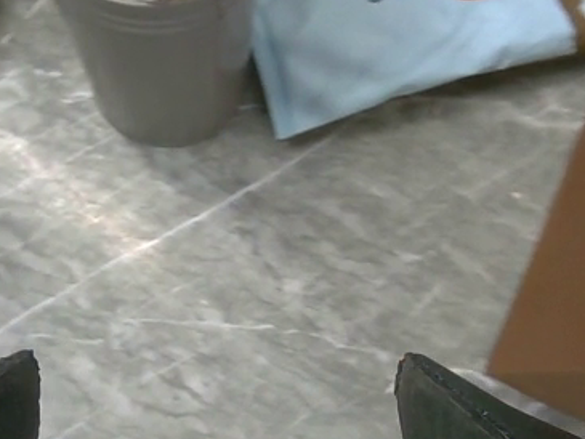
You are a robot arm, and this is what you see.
Report fingertip-to-blue snack pouch range.
(1) 53.0cm (2) 32.8cm
2
